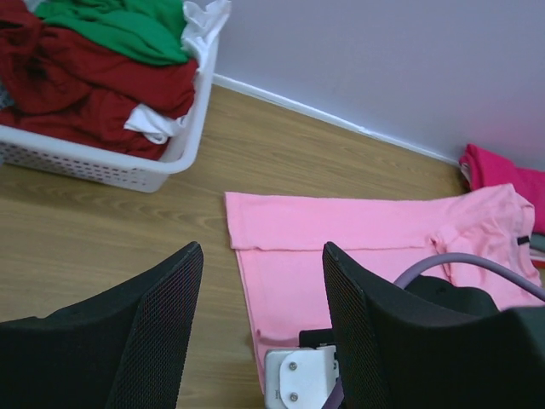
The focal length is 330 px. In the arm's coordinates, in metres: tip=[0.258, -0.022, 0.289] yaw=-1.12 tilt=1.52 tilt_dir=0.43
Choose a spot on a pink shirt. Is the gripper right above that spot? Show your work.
Pink shirt: pixel (358, 247)
Going straight down, the gripper lands at: (175, 369)
Gap right in the picture: about 0.260 m
Gap up in the picture: about 0.202 m
Picture right, in the arm's axes = (cos(yaw), sin(yaw)) = (cos(-1.12), sin(-1.12)) = (0.436, -0.900)
Picture up, in the arm's axes = (-sin(yaw), cos(yaw)) = (0.900, 0.436)
Move = gap right * picture right + gap up * picture up = 0.260 * (0.436, -0.900) + 0.202 * (0.900, 0.436) = (0.295, -0.146) m
Goal = tip + move = (0.258, -0.022) + (0.295, -0.146) = (0.553, -0.168) m
Distance to move = sqrt(0.295^2 + (-0.146)^2) = 0.329 m
Lined up (within 0.02 m)? 0.329 >= 0.02, so no
